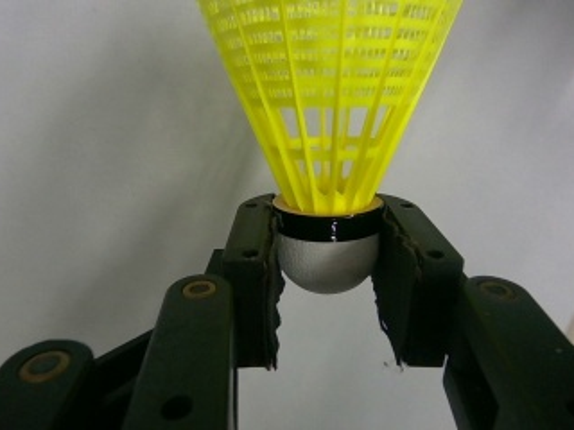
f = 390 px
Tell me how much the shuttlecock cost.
Can't tell from the photo
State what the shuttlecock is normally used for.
Playing badminton
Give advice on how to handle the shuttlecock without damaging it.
Hold it by its rounded base and avoid squeezing or bending the plastic skirt.
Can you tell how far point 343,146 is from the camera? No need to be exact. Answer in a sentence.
It's about 70 mm away.
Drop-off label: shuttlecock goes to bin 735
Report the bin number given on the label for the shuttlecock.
The label gives bin 735 for the shuttlecock.
